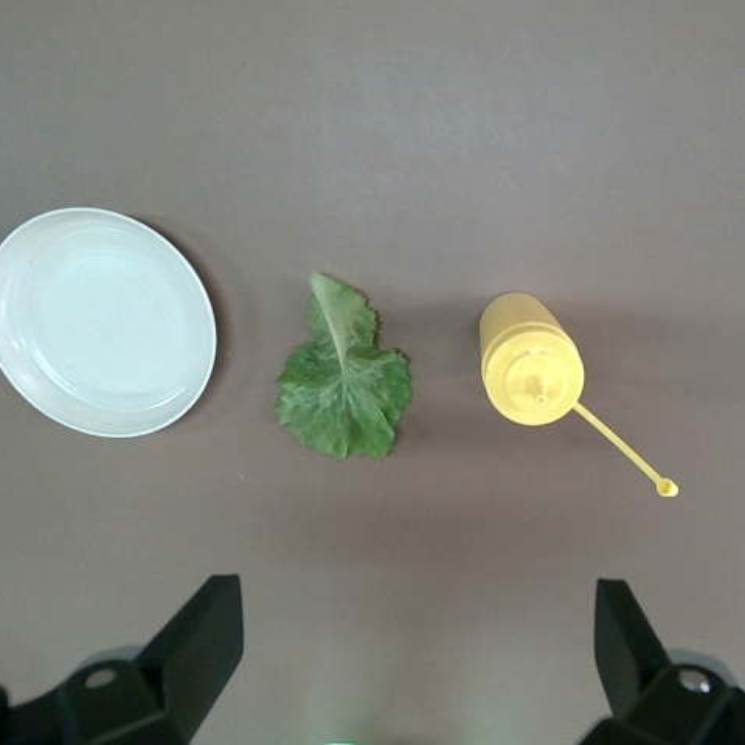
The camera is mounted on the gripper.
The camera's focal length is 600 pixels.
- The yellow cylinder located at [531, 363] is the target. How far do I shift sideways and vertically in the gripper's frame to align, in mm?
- You'd move 53 mm right and 43 mm up.
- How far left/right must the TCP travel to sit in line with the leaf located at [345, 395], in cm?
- Just about 9.1 cm left.
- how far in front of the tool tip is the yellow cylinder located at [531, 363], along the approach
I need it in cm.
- 20.5 cm ahead.
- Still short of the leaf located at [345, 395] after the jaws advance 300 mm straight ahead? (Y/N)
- Y
